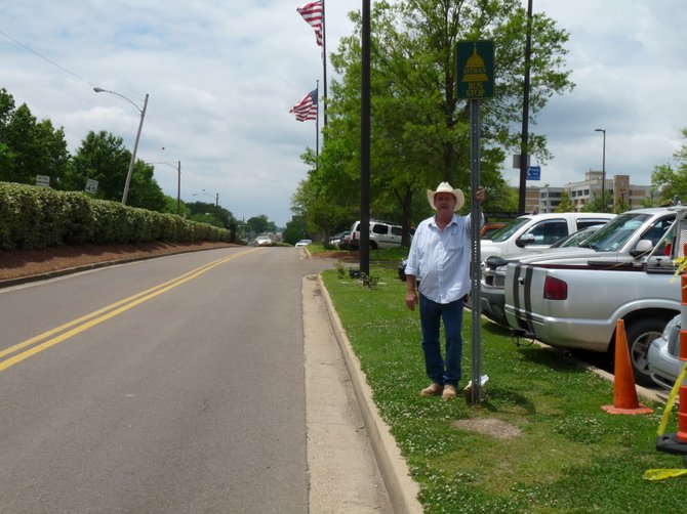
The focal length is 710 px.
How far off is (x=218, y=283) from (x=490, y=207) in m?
33.6

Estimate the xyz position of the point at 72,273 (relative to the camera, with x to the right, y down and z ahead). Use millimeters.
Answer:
(-8183, 510, 21484)

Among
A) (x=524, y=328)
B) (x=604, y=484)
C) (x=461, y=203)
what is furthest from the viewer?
(x=524, y=328)

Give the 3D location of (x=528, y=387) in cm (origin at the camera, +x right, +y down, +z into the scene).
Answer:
(177, 125, 680)

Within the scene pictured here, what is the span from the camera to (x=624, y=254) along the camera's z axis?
310 inches

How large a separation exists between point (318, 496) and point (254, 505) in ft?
1.45

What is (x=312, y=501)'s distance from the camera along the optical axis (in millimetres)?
4523

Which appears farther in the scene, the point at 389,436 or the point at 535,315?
the point at 535,315

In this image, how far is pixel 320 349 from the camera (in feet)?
32.6

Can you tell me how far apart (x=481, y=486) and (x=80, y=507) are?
241 cm

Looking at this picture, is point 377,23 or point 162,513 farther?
point 377,23

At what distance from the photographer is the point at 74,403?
21.7 feet

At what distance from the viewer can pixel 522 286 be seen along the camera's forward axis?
26.2ft

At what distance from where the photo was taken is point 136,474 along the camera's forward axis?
4.85 meters

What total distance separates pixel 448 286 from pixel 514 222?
886 centimetres

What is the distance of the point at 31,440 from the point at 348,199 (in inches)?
1276

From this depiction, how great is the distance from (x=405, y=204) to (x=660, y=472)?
3296cm

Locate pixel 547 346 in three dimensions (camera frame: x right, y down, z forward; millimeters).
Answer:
(2604, 1148, 9109)

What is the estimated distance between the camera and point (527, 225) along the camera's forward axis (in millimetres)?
13984

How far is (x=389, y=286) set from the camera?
1814 cm

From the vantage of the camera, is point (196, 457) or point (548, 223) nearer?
point (196, 457)

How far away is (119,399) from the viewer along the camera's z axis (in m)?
6.81

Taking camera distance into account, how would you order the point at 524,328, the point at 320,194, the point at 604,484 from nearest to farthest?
the point at 604,484 < the point at 524,328 < the point at 320,194
